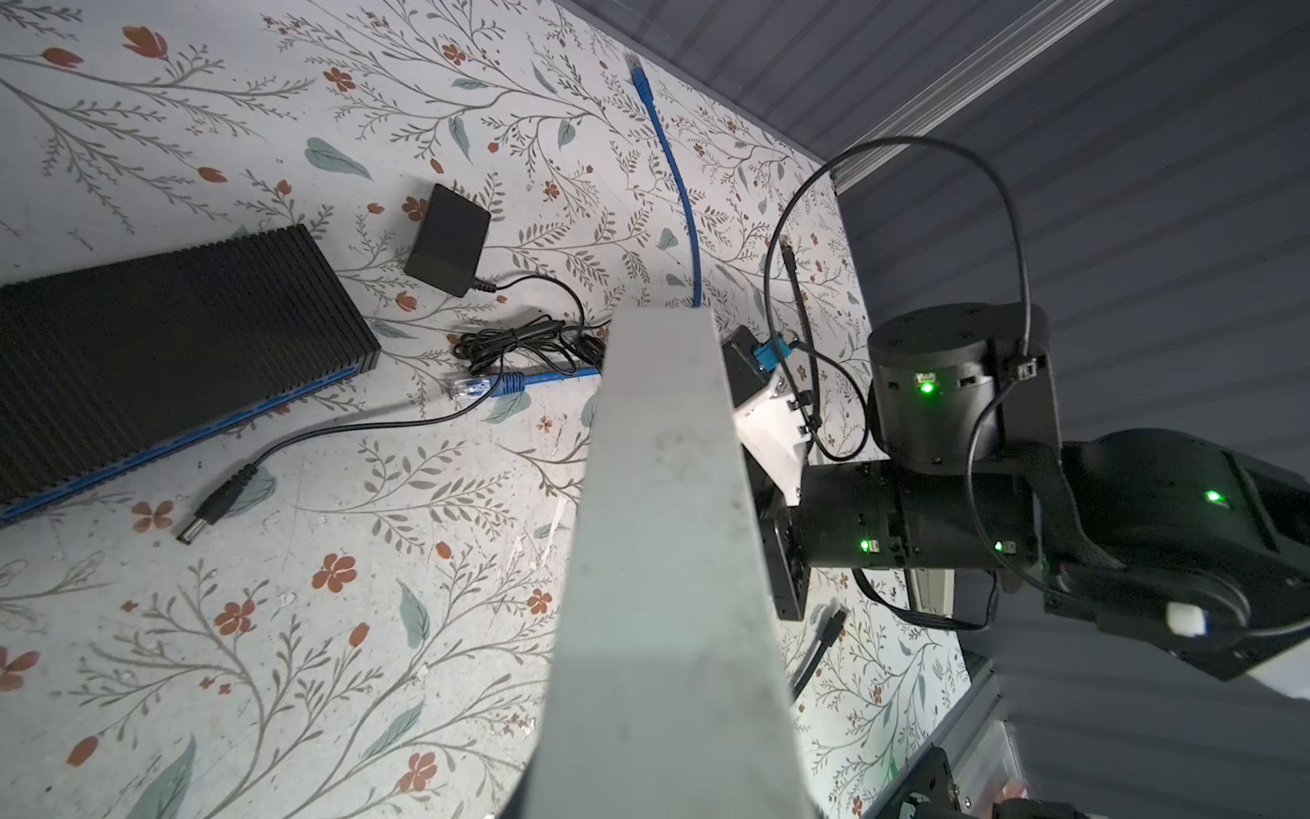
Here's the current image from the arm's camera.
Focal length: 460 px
> In the image, which direction should the black power adapter be nudged to increase its distance from the black plug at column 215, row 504, right or left?
Options: right | left
right
> Viewing this photo on a small screen that starts at the top and scrolls down, which of the black power adapter or the black plug comes into view first?
Options: the black power adapter | the black plug
the black power adapter
> Counting items across the picture from one side, which side, left or right, should you count from for the black power adapter to be counted before the black plug?
Options: right | left
right
